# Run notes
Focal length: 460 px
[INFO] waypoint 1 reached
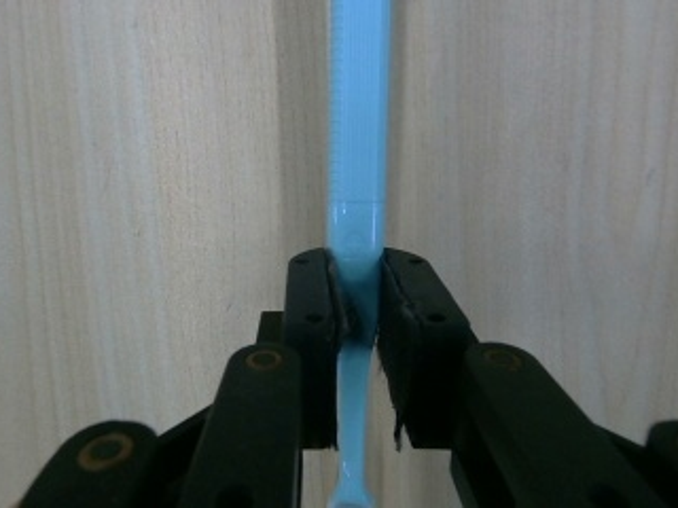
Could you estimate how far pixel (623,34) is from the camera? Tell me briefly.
The camera sees pixel (623,34) at a depth of 0.121 m.
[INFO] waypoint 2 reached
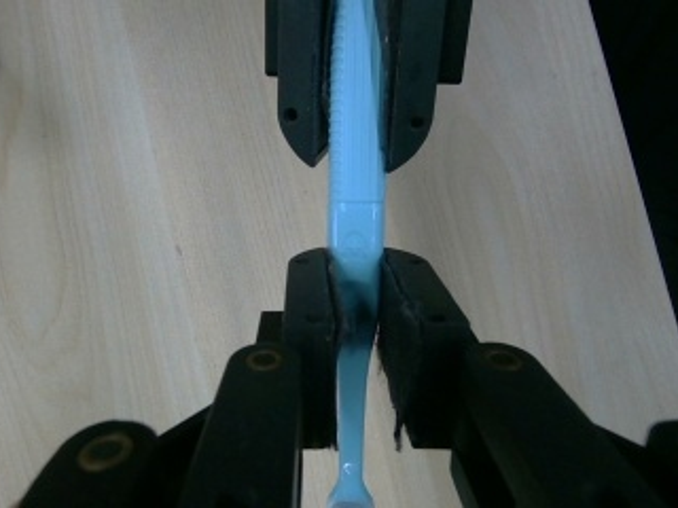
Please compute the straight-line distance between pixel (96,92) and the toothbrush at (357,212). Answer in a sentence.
A straight line from pixel (96,92) to the toothbrush at (357,212) would be 0.165 m long.
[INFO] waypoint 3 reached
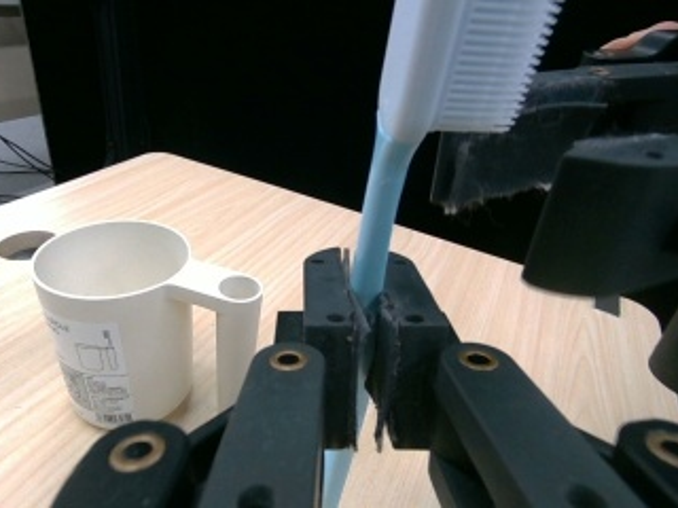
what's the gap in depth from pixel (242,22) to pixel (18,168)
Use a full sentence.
The distance from the camera to pixel (18,168) minus the distance to pixel (242,22) comes out to 0.482 m.
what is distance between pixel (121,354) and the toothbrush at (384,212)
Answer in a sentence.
The 3D distance between pixel (121,354) and the toothbrush at (384,212) comes to 0.183 m.
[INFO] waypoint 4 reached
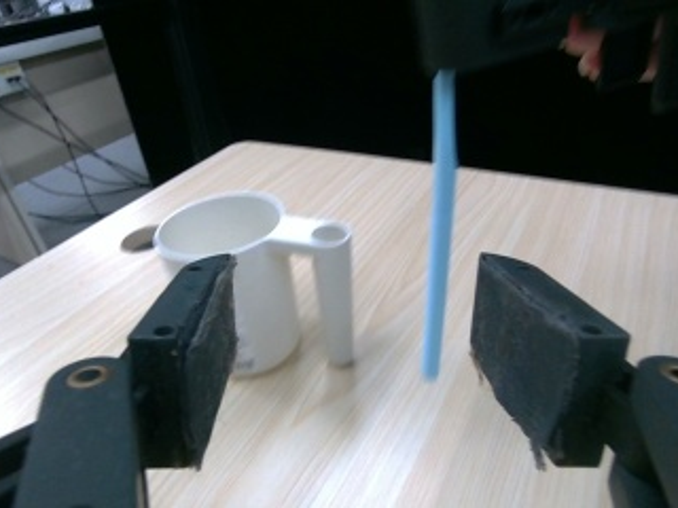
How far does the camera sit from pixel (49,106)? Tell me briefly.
The depth of pixel (49,106) is 1.389 m.
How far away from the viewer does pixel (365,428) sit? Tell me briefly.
The depth of pixel (365,428) is 0.256 m.
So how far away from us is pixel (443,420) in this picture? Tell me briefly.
Along the camera's viewing axis, pixel (443,420) is 0.257 m out.
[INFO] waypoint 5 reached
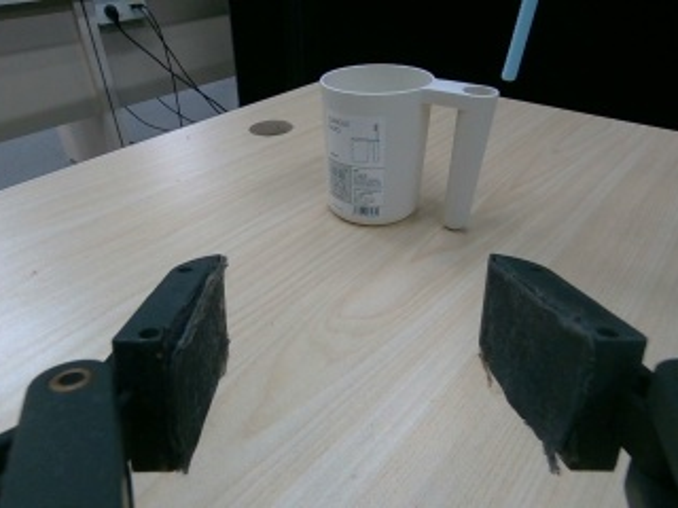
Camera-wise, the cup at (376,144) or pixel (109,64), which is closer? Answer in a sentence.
Of the cup at (376,144) and pixel (109,64), the one in front from the camera's view is the cup at (376,144).
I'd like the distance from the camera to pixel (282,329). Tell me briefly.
The range from the camera to pixel (282,329) is 0.253 m.
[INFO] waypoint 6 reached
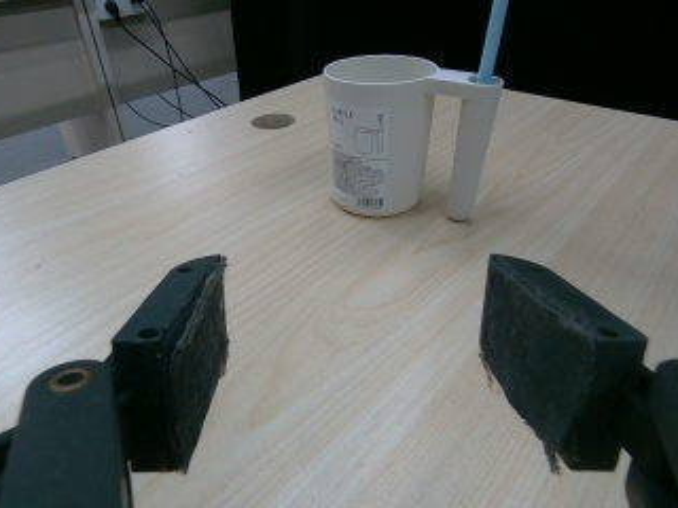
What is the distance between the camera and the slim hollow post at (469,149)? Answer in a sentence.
The slim hollow post at (469,149) appears at a camera distance of 0.294 m.
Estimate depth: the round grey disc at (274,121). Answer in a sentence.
From the look of it, the round grey disc at (274,121) is 0.503 m from the camera.
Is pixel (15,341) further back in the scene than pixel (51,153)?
no
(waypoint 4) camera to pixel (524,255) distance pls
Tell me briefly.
Along the camera's viewing axis, pixel (524,255) is 0.375 m out.
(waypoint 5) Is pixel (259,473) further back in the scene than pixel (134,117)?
no
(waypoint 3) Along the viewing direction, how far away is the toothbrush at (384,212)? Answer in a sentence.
The camera is separated from the toothbrush at (384,212) by 0.082 m.
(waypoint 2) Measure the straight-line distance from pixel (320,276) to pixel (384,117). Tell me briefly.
The 3D distance between pixel (320,276) and pixel (384,117) comes to 0.031 m.
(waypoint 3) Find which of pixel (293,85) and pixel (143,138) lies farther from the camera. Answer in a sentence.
Between pixel (143,138) and pixel (293,85), the one that lies farther from the camera is pixel (143,138).
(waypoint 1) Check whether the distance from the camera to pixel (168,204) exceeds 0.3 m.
no
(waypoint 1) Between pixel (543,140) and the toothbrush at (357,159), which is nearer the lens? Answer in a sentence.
For the toothbrush at (357,159) versus pixel (543,140), closer to the camera is the toothbrush at (357,159).
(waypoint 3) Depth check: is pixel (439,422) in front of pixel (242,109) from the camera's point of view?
yes
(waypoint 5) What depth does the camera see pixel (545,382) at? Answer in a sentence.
Seen from the camera, pixel (545,382) lies at a depth of 0.081 m.
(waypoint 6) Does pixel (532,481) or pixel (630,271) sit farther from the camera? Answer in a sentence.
Comparing how far pixel (532,481) and pixel (630,271) are from the camera, the farther is pixel (630,271).
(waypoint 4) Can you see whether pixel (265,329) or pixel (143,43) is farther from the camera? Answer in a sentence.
Checking pixel (265,329) against pixel (143,43), the farther from the camera turns out to be pixel (143,43).
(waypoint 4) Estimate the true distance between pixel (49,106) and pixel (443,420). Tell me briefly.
From pixel (49,106) to pixel (443,420) it is 1.586 m.
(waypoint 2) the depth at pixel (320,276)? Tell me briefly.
The camera sees pixel (320,276) at a depth of 0.085 m.
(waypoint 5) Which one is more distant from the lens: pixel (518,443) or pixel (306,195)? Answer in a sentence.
Of pixel (518,443) and pixel (306,195), the more distant from the viewpoint is pixel (306,195).
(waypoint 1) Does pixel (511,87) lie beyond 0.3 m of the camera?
no
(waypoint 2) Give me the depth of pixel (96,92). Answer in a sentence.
Relative to the camera, pixel (96,92) sits at a depth of 0.193 m.
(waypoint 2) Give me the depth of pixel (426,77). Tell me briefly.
The scene depth at pixel (426,77) is 0.093 m.
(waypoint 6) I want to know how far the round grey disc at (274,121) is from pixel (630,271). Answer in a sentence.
The 3D distance between the round grey disc at (274,121) and pixel (630,271) comes to 0.365 m.
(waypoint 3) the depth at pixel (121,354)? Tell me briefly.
Pixel (121,354) lies at roughly 0.215 m from the camera.
